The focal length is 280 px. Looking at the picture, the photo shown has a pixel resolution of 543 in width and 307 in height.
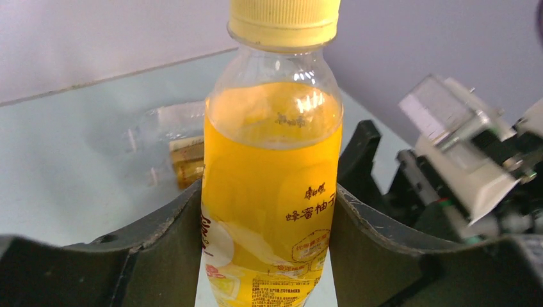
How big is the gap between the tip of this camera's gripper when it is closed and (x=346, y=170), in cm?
9.1

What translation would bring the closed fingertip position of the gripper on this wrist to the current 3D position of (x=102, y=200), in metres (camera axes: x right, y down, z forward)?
(-0.265, 0.055, 0.278)

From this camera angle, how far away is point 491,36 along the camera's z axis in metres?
0.549

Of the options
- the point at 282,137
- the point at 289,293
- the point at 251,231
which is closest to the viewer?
the point at 282,137

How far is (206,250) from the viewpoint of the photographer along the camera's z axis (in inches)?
5.11

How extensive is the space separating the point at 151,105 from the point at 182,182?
233mm

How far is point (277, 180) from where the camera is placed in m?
0.094

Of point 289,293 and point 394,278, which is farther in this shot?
point 289,293

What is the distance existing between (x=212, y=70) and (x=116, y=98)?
0.237m

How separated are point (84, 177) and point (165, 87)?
26.4 cm

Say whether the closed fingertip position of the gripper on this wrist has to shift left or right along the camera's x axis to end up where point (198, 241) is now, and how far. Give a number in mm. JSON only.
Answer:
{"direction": "left", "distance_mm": 29}

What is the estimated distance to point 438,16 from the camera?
0.598 metres

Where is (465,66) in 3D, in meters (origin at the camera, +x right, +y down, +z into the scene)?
(0.422, -0.194, 0.600)

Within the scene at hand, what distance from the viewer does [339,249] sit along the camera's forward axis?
11.4cm

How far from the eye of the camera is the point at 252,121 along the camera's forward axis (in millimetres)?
87

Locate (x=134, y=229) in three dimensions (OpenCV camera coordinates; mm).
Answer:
(-42, 23, 84)

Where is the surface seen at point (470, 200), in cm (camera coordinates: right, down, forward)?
(10.3, 2.4, 14.3)

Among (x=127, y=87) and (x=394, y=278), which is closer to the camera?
(x=394, y=278)

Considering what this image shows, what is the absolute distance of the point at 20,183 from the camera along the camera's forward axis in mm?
417

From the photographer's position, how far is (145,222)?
0.295ft

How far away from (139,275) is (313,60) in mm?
75

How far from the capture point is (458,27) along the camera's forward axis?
0.581 metres

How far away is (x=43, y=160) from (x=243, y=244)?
494 mm

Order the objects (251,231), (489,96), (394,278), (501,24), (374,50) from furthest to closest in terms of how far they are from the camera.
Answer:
(374,50)
(489,96)
(501,24)
(251,231)
(394,278)

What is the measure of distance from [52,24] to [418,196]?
62.1 cm

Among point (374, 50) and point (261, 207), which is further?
point (374, 50)

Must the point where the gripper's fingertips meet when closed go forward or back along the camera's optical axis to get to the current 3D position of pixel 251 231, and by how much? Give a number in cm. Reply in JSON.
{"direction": "back", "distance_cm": 3.9}
